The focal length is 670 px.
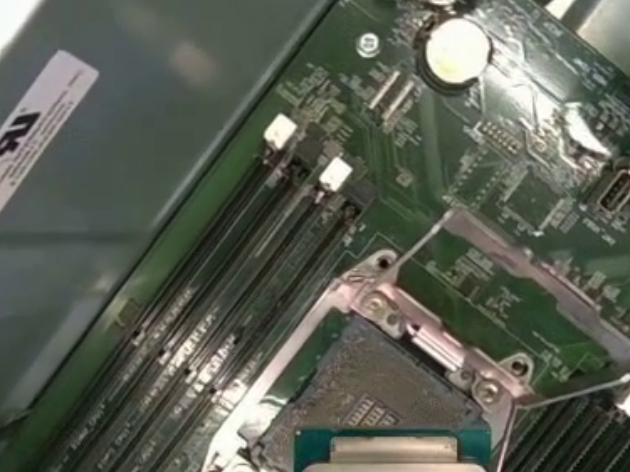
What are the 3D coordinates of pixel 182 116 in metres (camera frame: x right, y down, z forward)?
(-0.033, -0.030, 0.170)

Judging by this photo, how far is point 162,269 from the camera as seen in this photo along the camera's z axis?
0.718 ft

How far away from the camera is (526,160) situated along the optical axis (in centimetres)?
21.4

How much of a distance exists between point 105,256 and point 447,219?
0.349 ft

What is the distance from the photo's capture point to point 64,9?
3.69 inches

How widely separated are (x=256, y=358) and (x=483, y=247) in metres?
0.082

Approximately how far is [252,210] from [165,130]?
0.180ft

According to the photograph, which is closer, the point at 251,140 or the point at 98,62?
the point at 98,62

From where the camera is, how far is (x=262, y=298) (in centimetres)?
21.7

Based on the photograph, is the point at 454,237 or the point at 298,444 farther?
the point at 454,237

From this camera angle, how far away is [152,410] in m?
0.216

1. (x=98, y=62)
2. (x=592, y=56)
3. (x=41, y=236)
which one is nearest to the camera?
(x=98, y=62)

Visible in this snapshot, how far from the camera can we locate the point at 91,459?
0.219 metres

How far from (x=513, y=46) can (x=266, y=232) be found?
3.93 inches

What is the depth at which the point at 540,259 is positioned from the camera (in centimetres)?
21.4

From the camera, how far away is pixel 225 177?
0.713ft

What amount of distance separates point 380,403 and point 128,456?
8.4 centimetres

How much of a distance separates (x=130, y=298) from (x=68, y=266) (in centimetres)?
5.1

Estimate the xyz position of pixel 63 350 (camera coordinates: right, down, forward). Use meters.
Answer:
(-0.082, 0.037, 0.219)

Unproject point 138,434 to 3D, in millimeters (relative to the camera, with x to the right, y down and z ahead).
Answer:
(-57, 65, 217)

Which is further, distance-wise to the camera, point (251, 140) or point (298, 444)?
point (251, 140)

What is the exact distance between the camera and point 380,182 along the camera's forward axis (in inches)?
8.54

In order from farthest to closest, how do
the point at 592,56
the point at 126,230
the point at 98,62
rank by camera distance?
the point at 592,56
the point at 126,230
the point at 98,62
